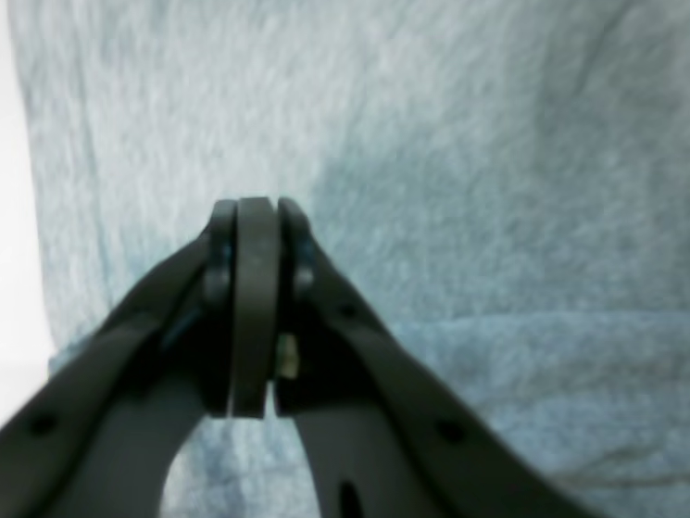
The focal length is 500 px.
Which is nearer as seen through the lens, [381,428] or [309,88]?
[381,428]

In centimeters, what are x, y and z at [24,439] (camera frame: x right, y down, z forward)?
(-3.8, 2.2, 5.4)

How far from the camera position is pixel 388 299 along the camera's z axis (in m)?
0.189

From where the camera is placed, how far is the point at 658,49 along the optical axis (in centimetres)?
20.8

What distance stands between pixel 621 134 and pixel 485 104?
5.3 centimetres

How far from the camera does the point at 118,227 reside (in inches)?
6.66

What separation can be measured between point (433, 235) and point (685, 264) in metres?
0.097

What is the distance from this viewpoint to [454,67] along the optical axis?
0.192 meters

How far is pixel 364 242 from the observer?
0.188 metres

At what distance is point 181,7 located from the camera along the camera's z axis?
172 mm

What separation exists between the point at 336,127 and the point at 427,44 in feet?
0.145

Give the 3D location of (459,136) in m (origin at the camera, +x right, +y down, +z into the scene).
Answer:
(0.040, -0.044, 0.192)

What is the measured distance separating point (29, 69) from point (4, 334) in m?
0.098

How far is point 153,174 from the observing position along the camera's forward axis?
0.172 metres

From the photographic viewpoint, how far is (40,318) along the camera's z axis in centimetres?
17.2

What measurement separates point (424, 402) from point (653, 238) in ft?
0.571

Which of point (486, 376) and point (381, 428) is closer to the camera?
point (381, 428)

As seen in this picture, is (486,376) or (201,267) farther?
(486,376)

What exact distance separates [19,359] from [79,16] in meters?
0.127

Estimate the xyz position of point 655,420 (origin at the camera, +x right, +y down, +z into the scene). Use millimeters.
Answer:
(110, 58, 203)

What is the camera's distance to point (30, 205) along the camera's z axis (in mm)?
171
